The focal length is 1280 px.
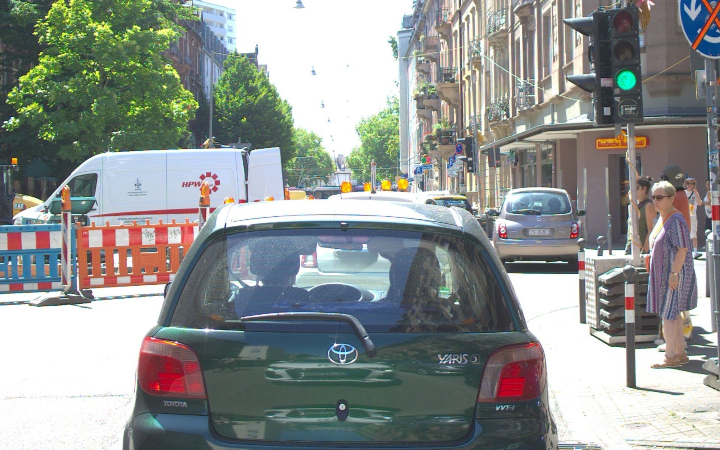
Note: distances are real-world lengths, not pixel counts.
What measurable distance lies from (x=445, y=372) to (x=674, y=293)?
6.99m

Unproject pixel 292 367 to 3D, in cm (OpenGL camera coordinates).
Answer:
(-22, -50, -440)

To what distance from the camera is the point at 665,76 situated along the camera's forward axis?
107 ft

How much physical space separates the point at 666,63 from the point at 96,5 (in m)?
16.7

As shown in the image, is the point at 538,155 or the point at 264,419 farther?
the point at 538,155

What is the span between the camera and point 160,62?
47806 millimetres

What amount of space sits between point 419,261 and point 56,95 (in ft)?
118

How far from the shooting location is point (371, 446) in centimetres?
439

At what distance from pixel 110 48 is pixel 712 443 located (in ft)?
131

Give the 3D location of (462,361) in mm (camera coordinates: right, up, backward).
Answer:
(364, -487, -4459)

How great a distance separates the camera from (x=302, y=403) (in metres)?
4.44

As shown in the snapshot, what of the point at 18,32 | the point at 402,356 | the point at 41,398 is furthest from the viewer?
the point at 18,32

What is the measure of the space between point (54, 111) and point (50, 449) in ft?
101

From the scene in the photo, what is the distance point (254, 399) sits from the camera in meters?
4.45

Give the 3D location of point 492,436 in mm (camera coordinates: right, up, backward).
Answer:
(467, -742, -4438)

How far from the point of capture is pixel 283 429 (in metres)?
4.47

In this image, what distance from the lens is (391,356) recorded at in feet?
14.6

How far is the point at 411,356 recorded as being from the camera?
445cm

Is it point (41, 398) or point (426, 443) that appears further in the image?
point (41, 398)

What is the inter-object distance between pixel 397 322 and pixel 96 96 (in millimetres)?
34940

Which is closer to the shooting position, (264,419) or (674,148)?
(264,419)

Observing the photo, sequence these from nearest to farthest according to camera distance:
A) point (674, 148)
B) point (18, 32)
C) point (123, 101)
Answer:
point (674, 148) → point (123, 101) → point (18, 32)

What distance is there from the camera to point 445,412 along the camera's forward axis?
4462mm
